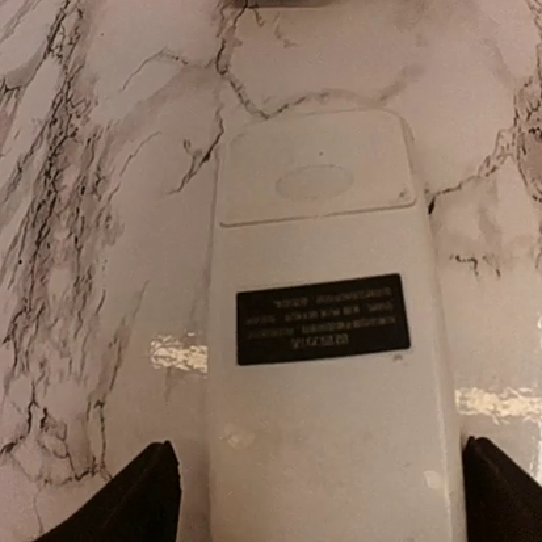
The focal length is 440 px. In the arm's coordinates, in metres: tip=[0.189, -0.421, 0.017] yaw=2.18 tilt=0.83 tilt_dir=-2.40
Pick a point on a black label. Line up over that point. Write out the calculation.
Black label: pixel (349, 318)
Spot straight below the gripper: (319, 467)
Error right in the picture ≈ 0.008 m
Error up in the picture ≈ 0.033 m
Picture right, in the arm's axes = (cos(yaw), sin(yaw)) = (cos(2.18), sin(2.18)) = (-0.572, 0.820)
Picture up, in the arm's axes = (-sin(yaw), cos(yaw)) = (-0.820, -0.572)
Move = error right × picture right + error up × picture up = 0.008 × (-0.572, 0.820) + 0.033 × (-0.820, -0.572) = (-0.032, -0.012) m
New position = tip + move = (0.189, -0.421) + (-0.032, -0.012) = (0.157, -0.433) m
Length of the move = √((-0.032)² + (-0.012)²) = 0.034 m
Lined up before the move (within 0.02 m)? 0.034 ≥ 0.02, so no
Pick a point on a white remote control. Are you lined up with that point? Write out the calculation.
White remote control: pixel (335, 420)
Spot straight below the gripper: (319, 467)
Error right in the picture ≈ 0.006 m
Error up in the picture ≈ 0.012 m
Picture right, in the arm's axes = (cos(yaw), sin(yaw)) = (cos(2.18), sin(2.18)) = (-0.572, 0.820)
Picture up, in the arm's axes = (-sin(yaw), cos(yaw)) = (-0.820, -0.572)
Move = error right × picture right + error up × picture up = 0.006 × (-0.572, 0.820) + 0.012 × (-0.820, -0.572) = (-0.013, -0.002) m
New position = tip + move = (0.189, -0.421) + (-0.013, -0.002) = (0.176, -0.423) m
Length of the move = √((-0.013)² + (-0.002)²) = 0.013 m
Lined up (within 0.02 m)? 0.013 < 0.02, so yes
